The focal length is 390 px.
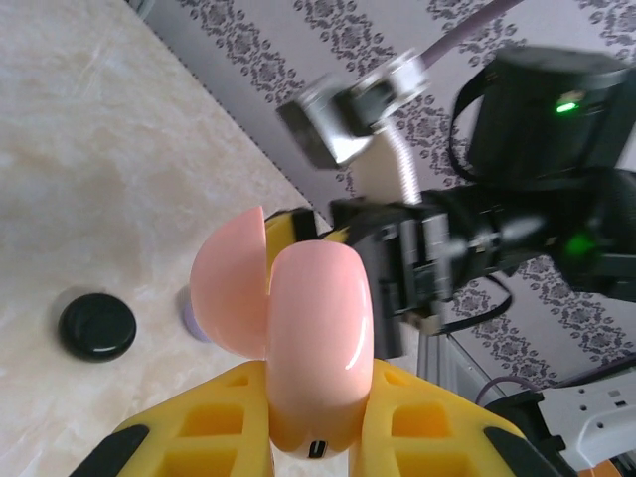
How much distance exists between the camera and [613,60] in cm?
18.5

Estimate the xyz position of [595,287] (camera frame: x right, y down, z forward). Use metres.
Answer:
(0.158, 0.025, 0.215)

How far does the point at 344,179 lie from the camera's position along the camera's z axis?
2.216ft

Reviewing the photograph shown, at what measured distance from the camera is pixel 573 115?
0.177 m

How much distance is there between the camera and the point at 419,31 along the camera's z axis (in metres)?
0.555

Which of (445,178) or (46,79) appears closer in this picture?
(46,79)

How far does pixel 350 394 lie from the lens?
0.223 ft

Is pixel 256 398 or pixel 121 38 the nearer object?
pixel 256 398

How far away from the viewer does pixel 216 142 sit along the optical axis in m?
0.538

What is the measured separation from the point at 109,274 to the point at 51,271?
0.041 metres

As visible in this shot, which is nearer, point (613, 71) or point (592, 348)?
point (613, 71)

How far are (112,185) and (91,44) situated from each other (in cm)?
22.4

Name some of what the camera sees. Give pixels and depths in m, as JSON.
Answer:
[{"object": "pink case", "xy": [313, 328], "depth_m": 0.069}]

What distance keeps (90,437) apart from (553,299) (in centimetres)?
68.8

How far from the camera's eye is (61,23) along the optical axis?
44.4cm

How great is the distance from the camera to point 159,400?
0.920 ft

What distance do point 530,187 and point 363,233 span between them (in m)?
0.103

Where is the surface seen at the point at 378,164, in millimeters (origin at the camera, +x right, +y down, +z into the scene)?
(34, -39, 200)
